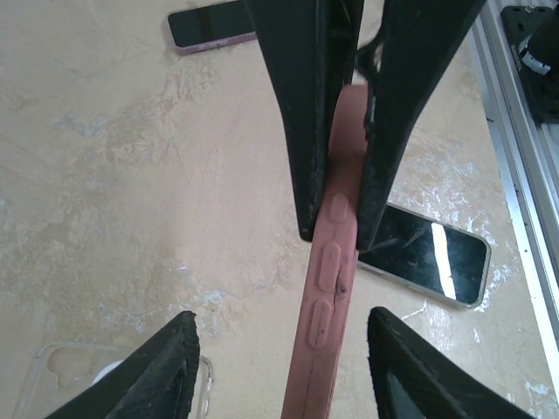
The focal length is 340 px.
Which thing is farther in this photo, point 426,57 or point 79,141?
point 79,141

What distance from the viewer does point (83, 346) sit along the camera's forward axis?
0.302 metres

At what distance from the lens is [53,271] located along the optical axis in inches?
13.00

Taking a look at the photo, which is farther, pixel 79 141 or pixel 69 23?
pixel 69 23

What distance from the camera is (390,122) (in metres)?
0.068

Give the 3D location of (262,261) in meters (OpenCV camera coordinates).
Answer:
(-0.013, 0.053, 0.335)

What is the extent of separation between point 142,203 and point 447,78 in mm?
403

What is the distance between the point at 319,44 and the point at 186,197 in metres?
0.316

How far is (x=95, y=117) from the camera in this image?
0.406 metres

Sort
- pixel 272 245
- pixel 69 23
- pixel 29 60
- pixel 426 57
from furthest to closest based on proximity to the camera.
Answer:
pixel 69 23, pixel 29 60, pixel 272 245, pixel 426 57

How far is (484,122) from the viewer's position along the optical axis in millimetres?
404

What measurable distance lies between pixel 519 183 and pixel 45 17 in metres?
0.652

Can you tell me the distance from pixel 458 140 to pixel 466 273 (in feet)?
0.532

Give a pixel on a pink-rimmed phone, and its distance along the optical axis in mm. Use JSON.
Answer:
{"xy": [214, 26], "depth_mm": 455}

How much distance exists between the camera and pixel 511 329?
31.0cm

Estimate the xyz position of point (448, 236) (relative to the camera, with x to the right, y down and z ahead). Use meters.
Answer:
(0.171, 0.029, 0.335)

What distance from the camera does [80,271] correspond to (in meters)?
0.330

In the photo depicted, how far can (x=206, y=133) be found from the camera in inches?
15.59
